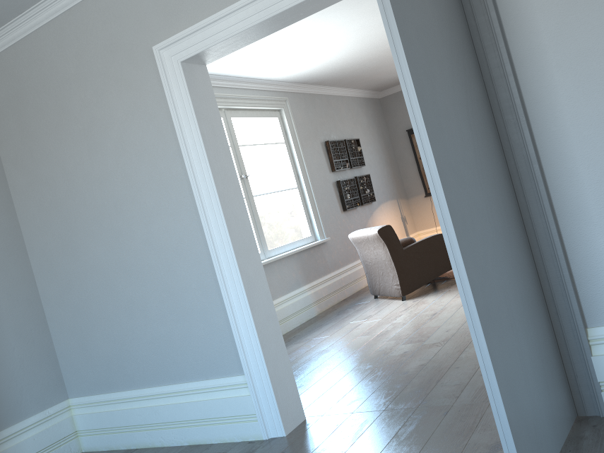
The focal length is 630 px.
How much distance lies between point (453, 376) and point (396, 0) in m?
2.26

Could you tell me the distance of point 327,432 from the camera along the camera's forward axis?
323 centimetres

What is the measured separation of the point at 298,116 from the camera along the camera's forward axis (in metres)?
7.85

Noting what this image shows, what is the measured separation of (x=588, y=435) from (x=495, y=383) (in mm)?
682

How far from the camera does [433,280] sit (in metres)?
7.16

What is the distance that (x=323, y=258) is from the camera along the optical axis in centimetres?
756

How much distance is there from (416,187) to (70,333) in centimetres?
723

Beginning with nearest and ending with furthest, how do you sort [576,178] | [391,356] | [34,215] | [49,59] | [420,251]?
[576,178], [49,59], [34,215], [391,356], [420,251]

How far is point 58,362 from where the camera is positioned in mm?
4177

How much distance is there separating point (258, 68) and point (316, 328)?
2.77 metres

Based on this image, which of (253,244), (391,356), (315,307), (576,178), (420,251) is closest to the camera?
(576,178)

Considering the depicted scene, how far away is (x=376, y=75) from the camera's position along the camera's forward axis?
8.84 meters

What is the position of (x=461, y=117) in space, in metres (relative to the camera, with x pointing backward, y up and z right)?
(-2.29, 0.40, 0.58)

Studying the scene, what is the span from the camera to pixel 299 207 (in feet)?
25.1

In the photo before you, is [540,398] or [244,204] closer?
[540,398]

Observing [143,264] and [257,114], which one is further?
[257,114]

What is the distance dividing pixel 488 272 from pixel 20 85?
10.5ft

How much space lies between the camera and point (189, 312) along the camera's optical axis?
3.56 metres

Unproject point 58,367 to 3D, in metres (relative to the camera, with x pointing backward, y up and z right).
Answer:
(-4.17, -0.94, -1.63)

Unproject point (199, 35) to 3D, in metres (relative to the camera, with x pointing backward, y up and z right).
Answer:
(-3.22, 0.98, -0.53)

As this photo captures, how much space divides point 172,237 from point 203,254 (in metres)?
0.23

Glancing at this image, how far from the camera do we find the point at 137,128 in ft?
11.6

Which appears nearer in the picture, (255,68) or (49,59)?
(49,59)
